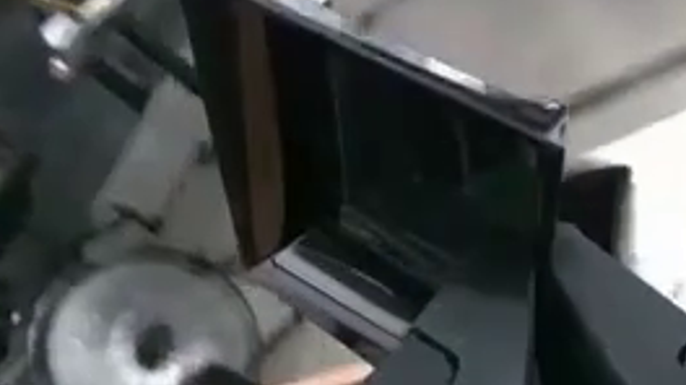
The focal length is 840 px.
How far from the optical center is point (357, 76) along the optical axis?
0.371 ft

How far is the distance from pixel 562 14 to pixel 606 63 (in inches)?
14.44

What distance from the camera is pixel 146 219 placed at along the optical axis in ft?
12.158

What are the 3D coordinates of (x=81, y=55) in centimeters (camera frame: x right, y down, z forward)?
(-83.2, -44.9, 283.4)

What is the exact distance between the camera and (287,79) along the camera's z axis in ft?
0.410

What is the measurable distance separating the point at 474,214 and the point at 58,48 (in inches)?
114.85

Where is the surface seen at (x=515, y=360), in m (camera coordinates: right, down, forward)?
(0.014, 0.014, 0.069)

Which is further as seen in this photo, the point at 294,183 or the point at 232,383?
the point at 232,383

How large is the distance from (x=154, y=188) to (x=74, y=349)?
183.9 cm

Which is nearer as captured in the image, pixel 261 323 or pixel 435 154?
pixel 435 154

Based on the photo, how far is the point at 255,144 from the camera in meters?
0.136

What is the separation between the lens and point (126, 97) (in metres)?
4.572

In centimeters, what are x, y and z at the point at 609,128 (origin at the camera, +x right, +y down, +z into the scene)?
(63.2, -15.0, 193.0)

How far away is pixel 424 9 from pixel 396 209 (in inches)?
120.73

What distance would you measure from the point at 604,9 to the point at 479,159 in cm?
230.4

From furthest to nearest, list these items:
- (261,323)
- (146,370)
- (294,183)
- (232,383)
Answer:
(261,323)
(146,370)
(232,383)
(294,183)

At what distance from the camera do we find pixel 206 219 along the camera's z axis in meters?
3.297

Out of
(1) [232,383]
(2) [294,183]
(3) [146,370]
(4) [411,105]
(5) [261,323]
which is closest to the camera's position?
(4) [411,105]

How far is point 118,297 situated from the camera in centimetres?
218.4

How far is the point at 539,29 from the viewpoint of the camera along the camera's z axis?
2430 millimetres

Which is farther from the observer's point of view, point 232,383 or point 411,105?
point 232,383

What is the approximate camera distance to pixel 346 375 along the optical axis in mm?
611

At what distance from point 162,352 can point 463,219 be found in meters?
2.132
